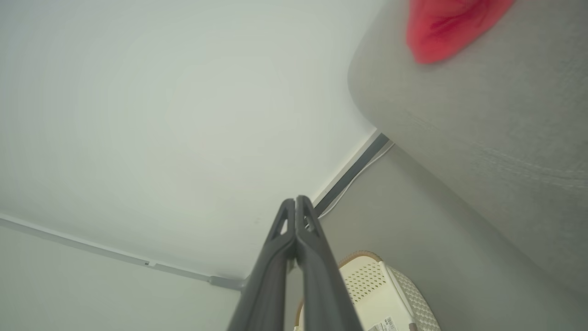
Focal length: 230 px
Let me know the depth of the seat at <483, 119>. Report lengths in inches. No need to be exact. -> The estimated depth of the seat at <483, 119> from the camera is 7 in.
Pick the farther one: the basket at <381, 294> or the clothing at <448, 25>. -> For the basket at <381, 294> versus the clothing at <448, 25>, the deeper object is the basket.
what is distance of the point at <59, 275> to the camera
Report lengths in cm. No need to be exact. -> From the viewpoint of this photo, the point at <59, 275> is 74 cm away.
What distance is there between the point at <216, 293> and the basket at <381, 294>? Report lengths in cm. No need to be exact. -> A straight line from the point at <216, 293> to the basket at <381, 294> would be 81 cm long.
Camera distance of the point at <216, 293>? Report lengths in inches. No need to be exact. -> The point at <216, 293> has a depth from the camera of 42 in.
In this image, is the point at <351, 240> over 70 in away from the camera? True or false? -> False
